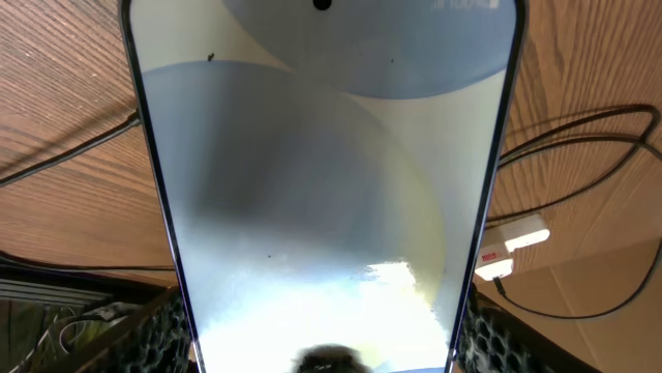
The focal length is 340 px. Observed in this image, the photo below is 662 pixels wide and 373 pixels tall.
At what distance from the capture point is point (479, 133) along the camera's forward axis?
0.220ft

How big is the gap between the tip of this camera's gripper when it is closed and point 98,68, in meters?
0.161

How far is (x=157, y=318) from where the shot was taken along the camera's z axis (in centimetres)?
7.4

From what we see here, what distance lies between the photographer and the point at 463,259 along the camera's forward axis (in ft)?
0.258

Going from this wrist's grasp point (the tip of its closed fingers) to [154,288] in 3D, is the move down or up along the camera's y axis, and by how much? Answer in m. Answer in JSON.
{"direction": "down", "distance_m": 0.099}

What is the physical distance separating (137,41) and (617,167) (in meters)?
0.450

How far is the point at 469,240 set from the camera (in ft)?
0.251

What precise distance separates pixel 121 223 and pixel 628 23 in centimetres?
38.8

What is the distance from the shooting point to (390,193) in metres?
0.072

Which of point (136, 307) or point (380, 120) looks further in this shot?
point (136, 307)

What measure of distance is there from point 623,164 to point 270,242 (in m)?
0.421

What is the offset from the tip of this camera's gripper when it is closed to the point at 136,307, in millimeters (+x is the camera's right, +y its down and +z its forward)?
(-244, 116, 321)

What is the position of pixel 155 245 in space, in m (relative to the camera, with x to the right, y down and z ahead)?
(-0.178, 0.058, 0.337)

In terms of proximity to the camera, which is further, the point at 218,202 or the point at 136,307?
the point at 136,307

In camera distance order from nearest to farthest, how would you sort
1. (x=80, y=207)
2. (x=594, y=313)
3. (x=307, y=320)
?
1. (x=307, y=320)
2. (x=80, y=207)
3. (x=594, y=313)

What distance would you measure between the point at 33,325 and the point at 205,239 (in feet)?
4.561

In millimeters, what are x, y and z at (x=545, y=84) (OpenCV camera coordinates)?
(144, -69, 225)

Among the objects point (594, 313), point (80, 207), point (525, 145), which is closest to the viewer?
point (80, 207)

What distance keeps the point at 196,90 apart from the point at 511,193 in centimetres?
38.5

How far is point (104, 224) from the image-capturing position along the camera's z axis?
0.288 m

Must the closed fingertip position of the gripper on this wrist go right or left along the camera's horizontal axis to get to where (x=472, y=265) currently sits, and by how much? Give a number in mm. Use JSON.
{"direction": "right", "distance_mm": 34}

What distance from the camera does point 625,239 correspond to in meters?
0.656

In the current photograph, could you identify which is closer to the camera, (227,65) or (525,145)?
(227,65)

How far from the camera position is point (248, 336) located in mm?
88

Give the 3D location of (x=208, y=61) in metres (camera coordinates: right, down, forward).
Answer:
(-0.023, -0.023, 0.062)

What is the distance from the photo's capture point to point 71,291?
0.370 meters

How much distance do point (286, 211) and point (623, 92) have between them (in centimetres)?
29.5
